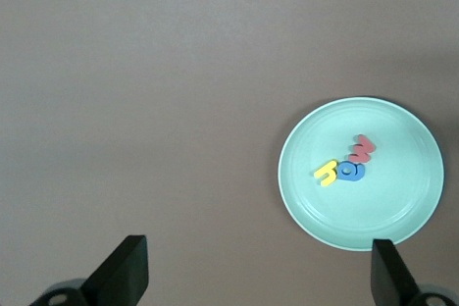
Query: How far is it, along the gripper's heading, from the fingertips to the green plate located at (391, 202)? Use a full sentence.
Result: Depth-wise, along the approach, the green plate lies in front of the fingers by 0.315 m.
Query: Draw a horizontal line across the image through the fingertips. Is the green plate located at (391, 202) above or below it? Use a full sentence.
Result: The green plate located at (391, 202) appears above the fingertips in the image.
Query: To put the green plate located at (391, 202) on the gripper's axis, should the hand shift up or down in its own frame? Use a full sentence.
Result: To aim directly at the green plate located at (391, 202), the end effector must shift, in its own frame, down.
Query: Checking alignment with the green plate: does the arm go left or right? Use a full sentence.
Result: The lateral correction needed for the green plate is to the right.
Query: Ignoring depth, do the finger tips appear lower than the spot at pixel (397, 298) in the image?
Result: No.
